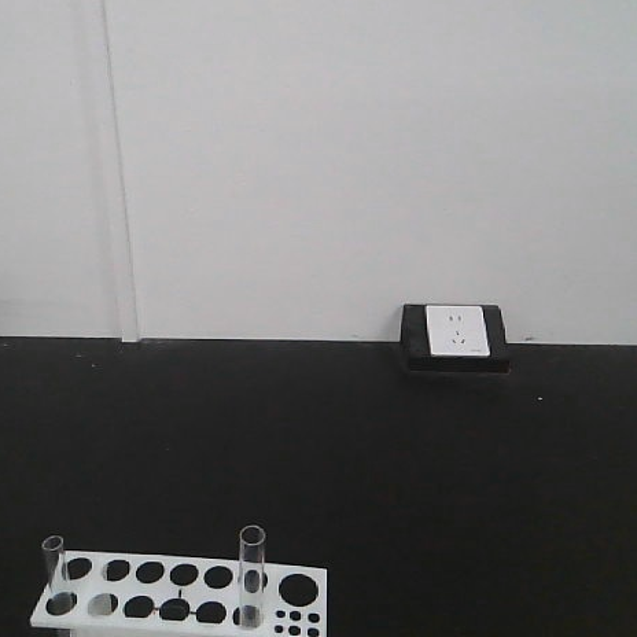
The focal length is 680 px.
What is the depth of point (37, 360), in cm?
104.0
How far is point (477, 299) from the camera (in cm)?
104.6
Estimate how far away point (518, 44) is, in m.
0.900
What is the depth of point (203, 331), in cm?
108.9
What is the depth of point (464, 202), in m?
0.983
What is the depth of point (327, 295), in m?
1.057
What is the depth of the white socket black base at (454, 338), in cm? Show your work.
Endpoints: (454, 305), (454, 372)
Physical span ≈ 10.4 cm
Span in the image = 372 − 305 = 67 px
Distance = focal length × physical span / span in the image = 680 × 10.4 / 67 = 105.6 cm
